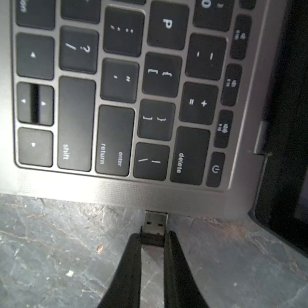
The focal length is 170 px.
- camera-to-wireless mouse receiver @ (156, 223) distance: 4in
